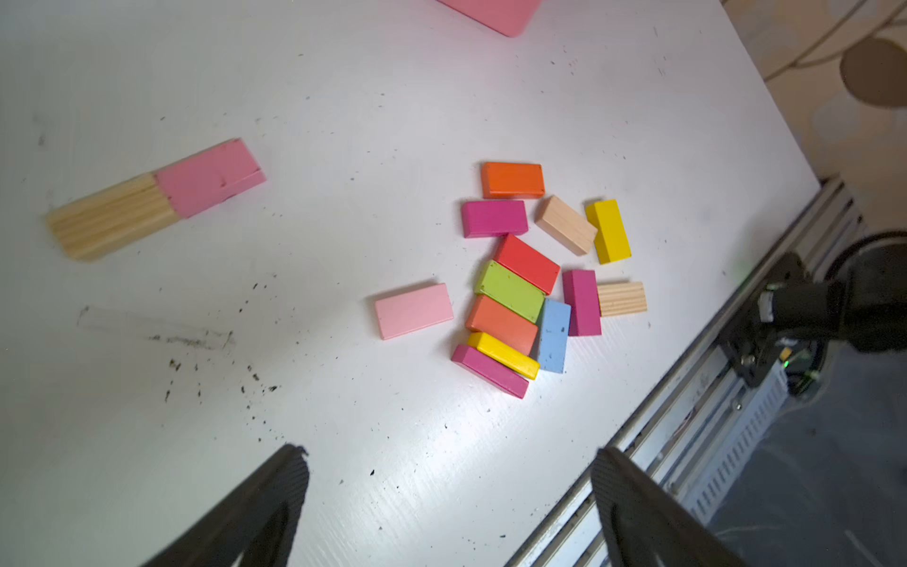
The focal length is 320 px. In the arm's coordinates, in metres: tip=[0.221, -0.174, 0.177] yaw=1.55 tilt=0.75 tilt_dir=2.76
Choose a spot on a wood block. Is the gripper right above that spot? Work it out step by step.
Wood block: at (565, 225)
Going straight down, the gripper lands at: (388, 398)
Error right in the image ≈ 0.161 m
Error up in the image ≈ 0.145 m
Image right, in the arm's axes = (cos(yaw), sin(yaw)) = (cos(1.55), sin(1.55)) = (0.021, 1.000)
Image up, in the arm's axes = (-sin(yaw), cos(yaw)) = (-1.000, 0.021)
Move = error right · image right + error up · image up = 0.161 · (0.021, 1.000) + 0.145 · (-1.000, 0.021) = (-0.142, 0.164) m
Goal = tip + move = (0.221, -0.174) + (-0.142, 0.164) = (0.079, -0.010) m
Distance to move = √((-0.142)² + 0.164²) = 0.217 m
Lined up (within 0.02 m)? 0.217 ≥ 0.02, so no
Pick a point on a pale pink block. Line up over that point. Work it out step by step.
Pale pink block: at (407, 312)
Going straight down, the gripper lands at: (388, 398)
Error right in the image ≈ 0.011 m
Error up in the image ≈ 0.062 m
Image right, in the arm's axes = (cos(yaw), sin(yaw)) = (cos(1.55), sin(1.55)) = (0.021, 1.000)
Image up, in the arm's axes = (-sin(yaw), cos(yaw)) = (-1.000, 0.021)
Move = error right · image right + error up · image up = 0.011 · (0.021, 1.000) + 0.062 · (-1.000, 0.021) = (-0.062, 0.012) m
Goal = tip + move = (0.221, -0.174) + (-0.062, 0.012) = (0.159, -0.162) m
Distance to move = √((-0.062)² + 0.012²) = 0.063 m
Lined up already (within 0.02 m)? 0.063 ≥ 0.02, so no
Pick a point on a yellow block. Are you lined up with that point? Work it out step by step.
Yellow block: at (603, 213)
Going straight down, the gripper lands at: (388, 398)
Error right in the image ≈ 0.207 m
Error up in the image ≈ 0.162 m
Image right, in the arm's axes = (cos(yaw), sin(yaw)) = (cos(1.55), sin(1.55)) = (0.021, 1.000)
Image up, in the arm's axes = (-sin(yaw), cos(yaw)) = (-1.000, 0.021)
Move = error right · image right + error up · image up = 0.207 · (0.021, 1.000) + 0.162 · (-1.000, 0.021) = (-0.158, 0.210) m
Goal = tip + move = (0.221, -0.174) + (-0.158, 0.210) = (0.063, 0.036) m
Distance to move = √((-0.158)² + 0.210²) = 0.263 m
Lined up (within 0.02 m)? 0.263 ≥ 0.02, so no
